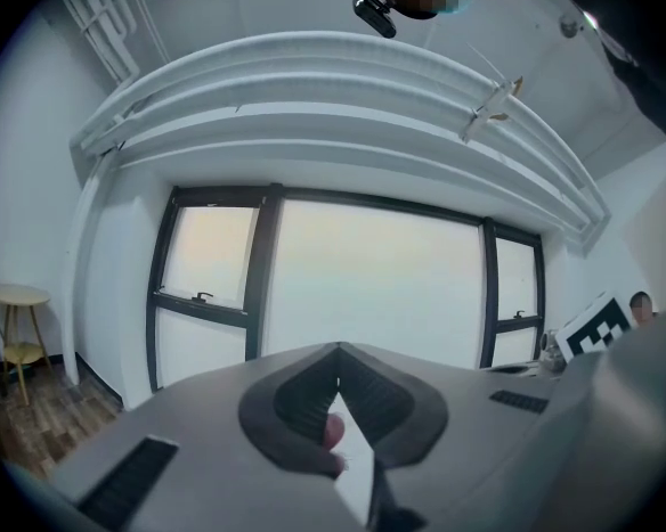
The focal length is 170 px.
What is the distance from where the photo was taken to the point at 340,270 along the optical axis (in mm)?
1056

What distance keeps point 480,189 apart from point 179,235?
212.5 centimetres

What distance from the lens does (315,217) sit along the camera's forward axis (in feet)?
3.594

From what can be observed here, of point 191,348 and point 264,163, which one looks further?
point 191,348

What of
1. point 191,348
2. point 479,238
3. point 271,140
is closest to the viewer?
point 271,140

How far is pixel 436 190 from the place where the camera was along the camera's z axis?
0.908 metres

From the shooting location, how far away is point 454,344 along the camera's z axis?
1.017 m

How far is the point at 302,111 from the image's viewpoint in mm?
696

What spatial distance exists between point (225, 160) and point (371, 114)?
0.840m

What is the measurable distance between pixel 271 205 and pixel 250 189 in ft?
0.749

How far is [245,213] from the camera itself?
1064 millimetres

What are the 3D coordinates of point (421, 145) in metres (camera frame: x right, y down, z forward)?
(0.522, -0.717, 0.814)

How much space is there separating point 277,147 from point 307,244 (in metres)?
0.598

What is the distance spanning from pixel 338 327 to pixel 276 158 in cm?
102.4

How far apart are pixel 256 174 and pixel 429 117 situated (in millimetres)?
1020

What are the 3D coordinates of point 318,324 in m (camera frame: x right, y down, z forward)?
(-0.087, 0.353, 1.010)

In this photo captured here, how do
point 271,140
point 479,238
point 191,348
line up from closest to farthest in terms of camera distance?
point 271,140, point 191,348, point 479,238

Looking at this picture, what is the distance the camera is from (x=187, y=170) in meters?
0.844

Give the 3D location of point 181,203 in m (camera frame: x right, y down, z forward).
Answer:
(-1.173, -0.474, 1.035)

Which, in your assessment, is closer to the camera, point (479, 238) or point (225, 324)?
point (225, 324)

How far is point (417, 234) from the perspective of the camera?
1.108 m

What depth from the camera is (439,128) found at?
0.673 metres

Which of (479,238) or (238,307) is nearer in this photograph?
(238,307)
